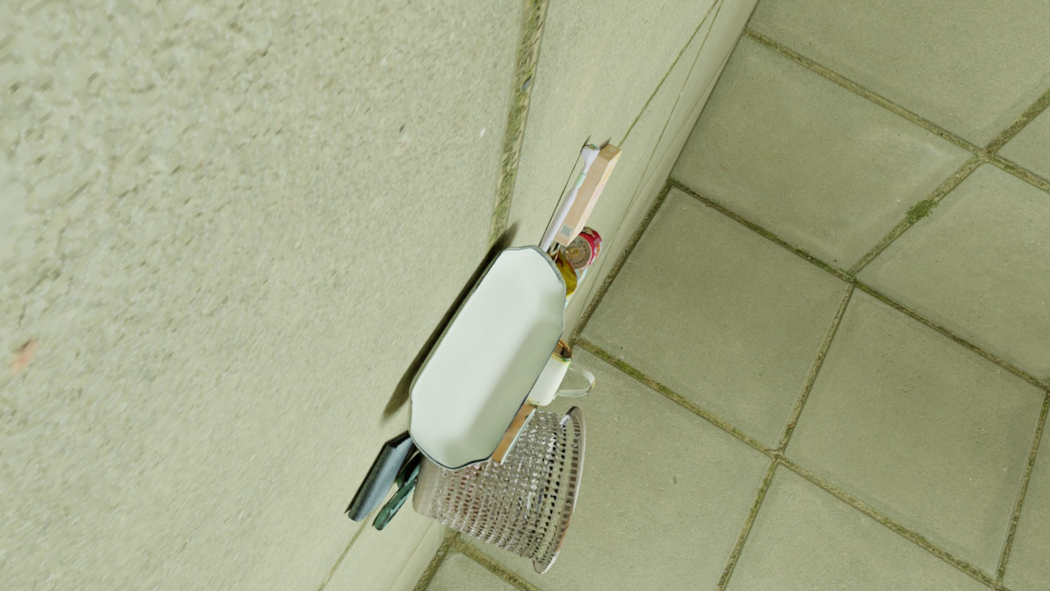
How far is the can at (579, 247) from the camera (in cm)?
129.5
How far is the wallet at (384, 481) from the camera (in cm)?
90.2
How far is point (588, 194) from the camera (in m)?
1.171
